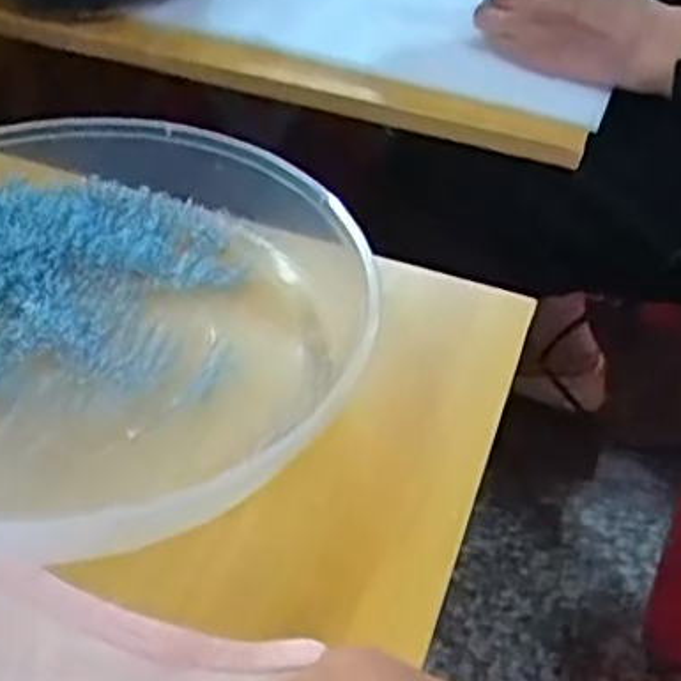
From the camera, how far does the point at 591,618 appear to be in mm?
957

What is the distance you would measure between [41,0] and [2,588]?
47.5cm

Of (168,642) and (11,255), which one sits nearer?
(168,642)

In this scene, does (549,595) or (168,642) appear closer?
(168,642)

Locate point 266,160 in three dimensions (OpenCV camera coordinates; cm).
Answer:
(-3.3, -8.0, 43.2)

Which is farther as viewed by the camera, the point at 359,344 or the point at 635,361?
the point at 635,361

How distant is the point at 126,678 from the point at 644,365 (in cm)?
83.2

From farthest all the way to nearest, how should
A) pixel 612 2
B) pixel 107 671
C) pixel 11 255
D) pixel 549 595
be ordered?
pixel 549 595, pixel 612 2, pixel 11 255, pixel 107 671

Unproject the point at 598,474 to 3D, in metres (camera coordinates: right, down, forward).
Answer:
(0.270, 0.140, 1.054)

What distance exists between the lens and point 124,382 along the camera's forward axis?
1.228 ft

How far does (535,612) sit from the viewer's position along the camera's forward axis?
37.62 inches

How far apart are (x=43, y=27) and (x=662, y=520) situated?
73.9 cm

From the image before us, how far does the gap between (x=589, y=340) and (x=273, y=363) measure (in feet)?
2.32

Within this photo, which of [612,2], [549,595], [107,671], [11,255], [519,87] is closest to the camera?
[107,671]

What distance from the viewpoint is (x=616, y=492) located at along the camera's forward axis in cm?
103.7

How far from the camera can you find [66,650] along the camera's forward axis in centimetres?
30.3

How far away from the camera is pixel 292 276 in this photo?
16.98 inches

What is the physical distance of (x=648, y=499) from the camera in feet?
3.36

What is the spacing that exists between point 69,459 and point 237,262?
0.12 metres

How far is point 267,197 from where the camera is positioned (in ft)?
1.46

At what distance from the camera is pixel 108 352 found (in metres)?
0.38

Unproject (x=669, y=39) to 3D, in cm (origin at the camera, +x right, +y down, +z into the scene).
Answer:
(20.0, -18.3, 59.5)

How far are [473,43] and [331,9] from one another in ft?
0.39
